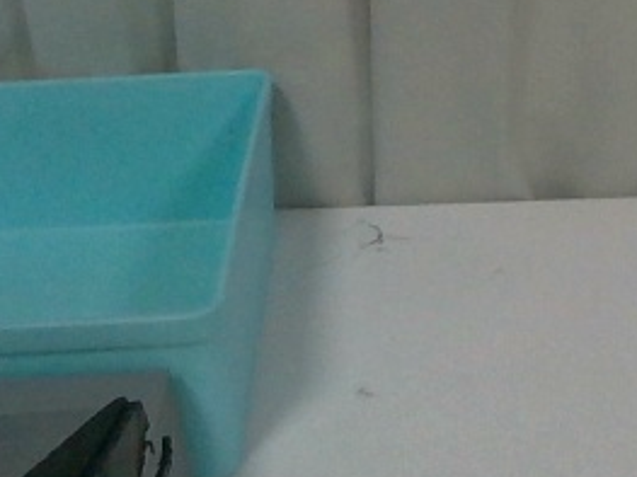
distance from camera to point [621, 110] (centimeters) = 58.7
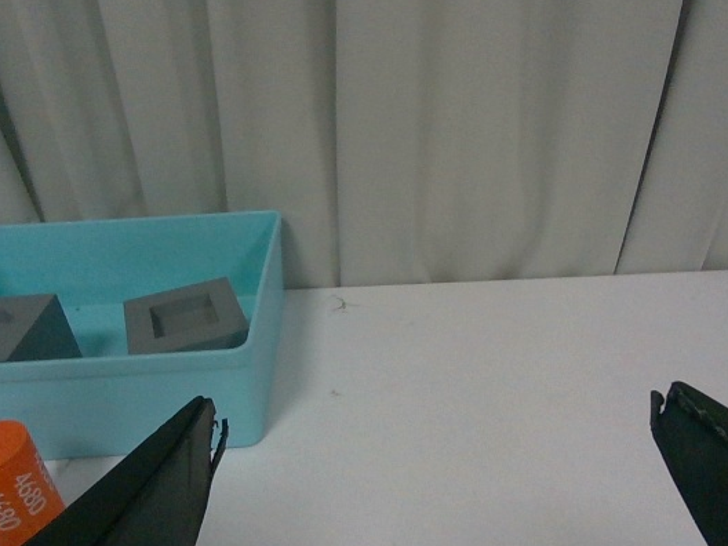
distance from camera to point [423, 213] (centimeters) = 58.4
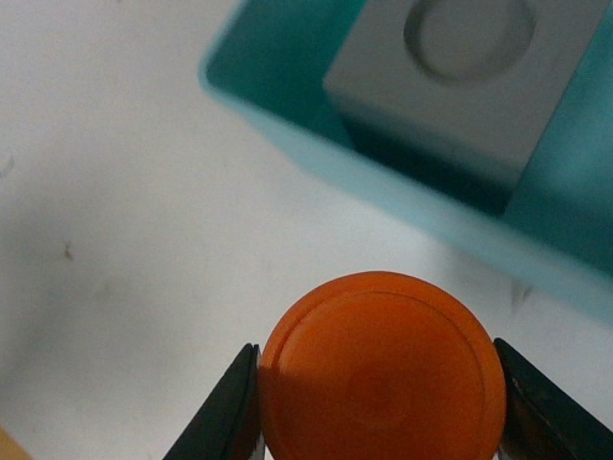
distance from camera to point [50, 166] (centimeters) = 34.3
